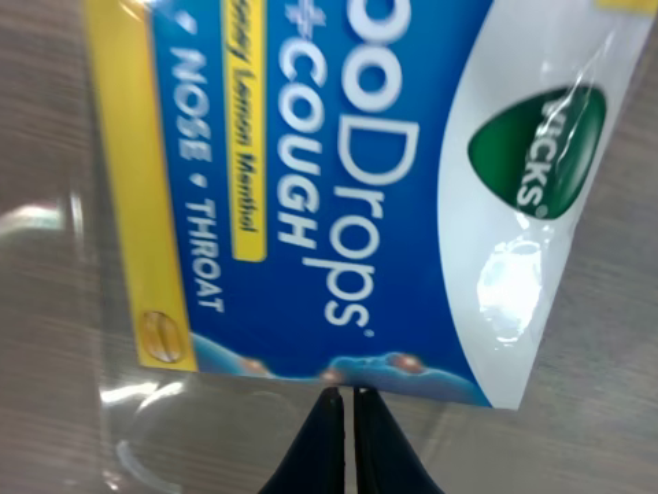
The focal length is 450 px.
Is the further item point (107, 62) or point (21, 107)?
point (21, 107)

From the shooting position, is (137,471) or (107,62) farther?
(137,471)

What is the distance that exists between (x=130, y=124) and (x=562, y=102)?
61mm

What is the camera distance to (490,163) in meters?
0.062

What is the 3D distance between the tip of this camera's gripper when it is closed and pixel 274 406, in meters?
0.057

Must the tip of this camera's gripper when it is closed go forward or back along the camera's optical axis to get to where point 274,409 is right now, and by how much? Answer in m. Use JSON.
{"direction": "forward", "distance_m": 0.049}

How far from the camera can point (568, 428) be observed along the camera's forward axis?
0.445ft

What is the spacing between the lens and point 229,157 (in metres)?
0.066

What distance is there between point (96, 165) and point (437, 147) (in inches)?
3.41

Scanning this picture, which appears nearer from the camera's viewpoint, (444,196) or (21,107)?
(444,196)

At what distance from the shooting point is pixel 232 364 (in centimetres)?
8.8

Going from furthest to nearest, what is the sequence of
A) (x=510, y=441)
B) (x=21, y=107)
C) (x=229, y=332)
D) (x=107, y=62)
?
(x=510, y=441)
(x=21, y=107)
(x=229, y=332)
(x=107, y=62)

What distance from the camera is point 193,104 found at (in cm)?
6.4

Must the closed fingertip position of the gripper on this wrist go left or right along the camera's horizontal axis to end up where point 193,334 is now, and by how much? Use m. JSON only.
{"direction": "left", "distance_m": 0.031}

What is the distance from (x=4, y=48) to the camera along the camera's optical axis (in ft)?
0.329

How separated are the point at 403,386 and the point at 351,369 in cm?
1.1

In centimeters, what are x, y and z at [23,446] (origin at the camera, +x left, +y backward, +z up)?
(10.9, -16.6, -7.2)

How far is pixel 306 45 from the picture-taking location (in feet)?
0.190

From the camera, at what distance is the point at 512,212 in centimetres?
6.6

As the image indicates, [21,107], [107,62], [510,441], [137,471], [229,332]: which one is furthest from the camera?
[137,471]

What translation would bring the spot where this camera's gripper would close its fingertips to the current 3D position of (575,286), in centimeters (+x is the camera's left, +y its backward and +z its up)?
(-5.8, -1.7, 2.4)

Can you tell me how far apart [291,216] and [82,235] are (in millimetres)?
78

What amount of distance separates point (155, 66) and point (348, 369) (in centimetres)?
6.0

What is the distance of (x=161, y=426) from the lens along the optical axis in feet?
0.505

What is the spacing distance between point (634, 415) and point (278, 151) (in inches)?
5.39

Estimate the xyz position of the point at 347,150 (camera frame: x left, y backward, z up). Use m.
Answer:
(-0.003, -0.064, 0.014)

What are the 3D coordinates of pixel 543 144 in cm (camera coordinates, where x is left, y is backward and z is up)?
(-3.0, -6.1, 1.5)
